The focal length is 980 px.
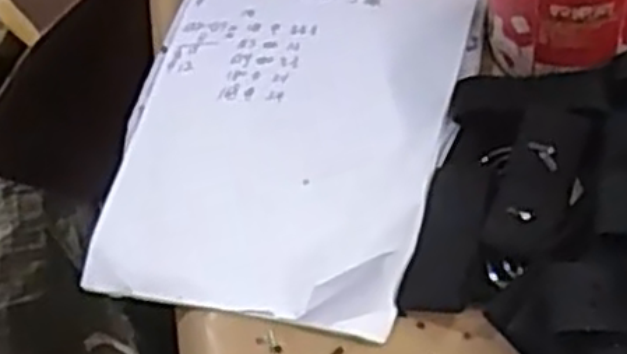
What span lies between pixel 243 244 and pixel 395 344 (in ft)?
0.239

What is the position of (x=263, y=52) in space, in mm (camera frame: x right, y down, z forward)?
(-22, -55, 433)

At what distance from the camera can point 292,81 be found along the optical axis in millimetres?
427

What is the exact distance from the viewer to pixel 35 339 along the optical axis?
0.856m

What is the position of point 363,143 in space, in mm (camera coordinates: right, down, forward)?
(20, -14, 396)

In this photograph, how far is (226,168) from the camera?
1.335 ft

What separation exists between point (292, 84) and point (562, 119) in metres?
0.118

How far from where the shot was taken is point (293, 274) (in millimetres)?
371

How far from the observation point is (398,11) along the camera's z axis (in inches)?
17.21

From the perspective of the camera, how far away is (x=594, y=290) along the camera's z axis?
0.324 metres

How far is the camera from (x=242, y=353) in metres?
0.360

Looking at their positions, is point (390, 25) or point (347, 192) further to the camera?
point (390, 25)

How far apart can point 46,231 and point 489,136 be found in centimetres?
53.7

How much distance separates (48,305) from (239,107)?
47.8 cm

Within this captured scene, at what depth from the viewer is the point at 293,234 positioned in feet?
1.255

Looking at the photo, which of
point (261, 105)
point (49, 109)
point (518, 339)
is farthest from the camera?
point (49, 109)

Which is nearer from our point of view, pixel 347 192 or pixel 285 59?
pixel 347 192

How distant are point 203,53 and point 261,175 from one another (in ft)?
0.240

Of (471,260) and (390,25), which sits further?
(390,25)

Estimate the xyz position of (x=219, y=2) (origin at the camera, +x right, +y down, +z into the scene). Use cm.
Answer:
(-4.3, -8.1, 45.6)

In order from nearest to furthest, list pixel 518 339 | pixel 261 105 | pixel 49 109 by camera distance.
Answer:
pixel 518 339, pixel 261 105, pixel 49 109

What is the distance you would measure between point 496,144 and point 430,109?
0.101 ft

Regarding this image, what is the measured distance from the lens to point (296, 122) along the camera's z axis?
0.414 meters
